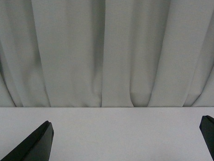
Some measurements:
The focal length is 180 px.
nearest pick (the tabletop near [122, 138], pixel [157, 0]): Pixel [157, 0]
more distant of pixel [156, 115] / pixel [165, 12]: Pixel [156, 115]
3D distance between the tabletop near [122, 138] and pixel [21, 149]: 36.8 centimetres
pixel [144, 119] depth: 48.0 centimetres
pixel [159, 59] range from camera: 40.7 centimetres
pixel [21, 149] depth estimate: 7.7 centimetres
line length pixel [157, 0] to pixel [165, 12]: 2.9 centimetres
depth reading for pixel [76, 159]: 37.4 centimetres
